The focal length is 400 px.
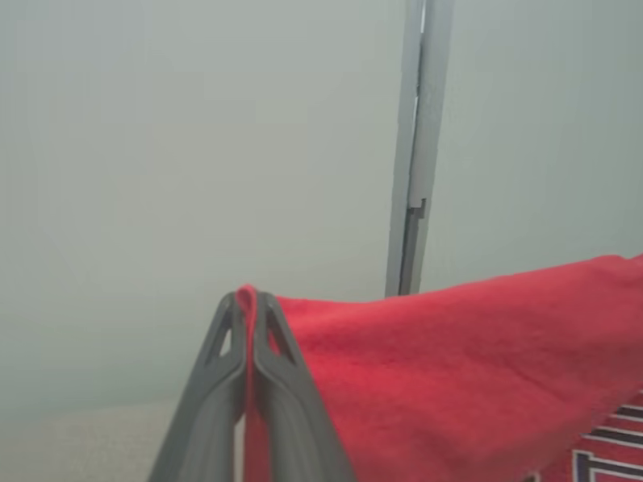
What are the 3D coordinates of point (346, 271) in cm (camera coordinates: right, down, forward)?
(4.4, 5.4, 70.9)

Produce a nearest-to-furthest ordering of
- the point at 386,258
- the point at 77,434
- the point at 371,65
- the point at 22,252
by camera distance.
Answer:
the point at 77,434 → the point at 22,252 → the point at 371,65 → the point at 386,258

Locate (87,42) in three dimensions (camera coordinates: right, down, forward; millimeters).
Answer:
(-299, -259, 487)

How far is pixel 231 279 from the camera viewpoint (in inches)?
24.95

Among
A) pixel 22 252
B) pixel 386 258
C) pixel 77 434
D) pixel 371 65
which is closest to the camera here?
pixel 77 434

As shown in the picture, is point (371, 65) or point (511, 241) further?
point (511, 241)

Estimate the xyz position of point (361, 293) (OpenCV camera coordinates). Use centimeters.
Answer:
(7.2, 9.6, 72.1)

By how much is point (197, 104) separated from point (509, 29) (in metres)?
0.508

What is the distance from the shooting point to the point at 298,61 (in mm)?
597

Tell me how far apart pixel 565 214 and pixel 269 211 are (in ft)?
1.873

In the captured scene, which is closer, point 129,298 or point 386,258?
point 129,298

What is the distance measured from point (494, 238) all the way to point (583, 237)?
192 mm

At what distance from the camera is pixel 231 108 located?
57.7cm

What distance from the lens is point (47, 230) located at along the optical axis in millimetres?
515

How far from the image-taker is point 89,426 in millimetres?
344

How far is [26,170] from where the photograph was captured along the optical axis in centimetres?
48.9

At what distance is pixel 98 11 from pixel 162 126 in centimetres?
15.7

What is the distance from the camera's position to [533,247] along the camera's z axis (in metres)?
0.826

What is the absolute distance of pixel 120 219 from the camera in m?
0.551

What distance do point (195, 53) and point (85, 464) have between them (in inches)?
20.25

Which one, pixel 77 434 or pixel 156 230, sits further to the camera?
pixel 156 230

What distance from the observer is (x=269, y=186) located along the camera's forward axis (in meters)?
0.625

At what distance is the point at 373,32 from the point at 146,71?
1.097 feet
